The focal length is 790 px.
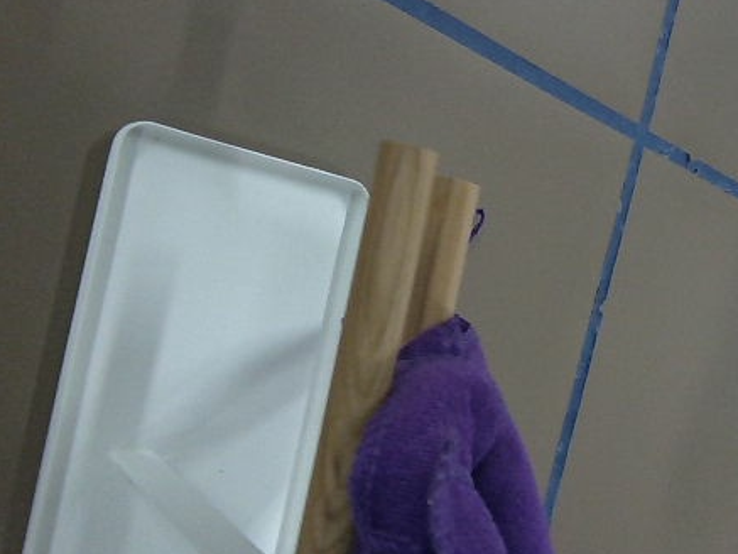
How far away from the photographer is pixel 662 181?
1.516ft

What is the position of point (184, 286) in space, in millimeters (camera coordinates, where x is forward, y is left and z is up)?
(306, 70, -3)

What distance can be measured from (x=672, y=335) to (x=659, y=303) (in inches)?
1.08

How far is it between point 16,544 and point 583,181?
312mm

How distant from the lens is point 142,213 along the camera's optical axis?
29.3cm

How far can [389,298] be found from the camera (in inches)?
7.61

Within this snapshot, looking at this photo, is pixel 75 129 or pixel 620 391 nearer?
pixel 75 129

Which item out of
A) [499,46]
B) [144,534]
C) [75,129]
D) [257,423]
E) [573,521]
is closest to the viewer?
[75,129]

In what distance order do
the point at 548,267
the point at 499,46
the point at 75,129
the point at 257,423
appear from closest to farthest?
the point at 75,129, the point at 257,423, the point at 499,46, the point at 548,267

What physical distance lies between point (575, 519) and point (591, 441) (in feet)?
0.151

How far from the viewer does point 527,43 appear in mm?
386

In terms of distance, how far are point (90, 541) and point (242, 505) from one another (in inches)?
2.35

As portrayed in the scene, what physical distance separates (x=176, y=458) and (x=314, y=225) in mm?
107

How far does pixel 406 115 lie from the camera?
1.156 ft

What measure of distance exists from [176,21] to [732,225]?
386mm

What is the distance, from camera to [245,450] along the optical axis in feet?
1.084

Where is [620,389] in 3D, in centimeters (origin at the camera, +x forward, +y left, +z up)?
(46.6, -15.1, -6.8)

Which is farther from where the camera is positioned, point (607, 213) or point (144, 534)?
point (607, 213)

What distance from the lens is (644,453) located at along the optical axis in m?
0.487

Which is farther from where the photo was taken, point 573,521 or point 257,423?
point 573,521

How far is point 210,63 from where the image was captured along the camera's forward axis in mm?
300

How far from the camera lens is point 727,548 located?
1.831 feet

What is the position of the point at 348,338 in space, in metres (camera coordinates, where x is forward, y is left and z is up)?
(0.194, 0.005, -0.015)
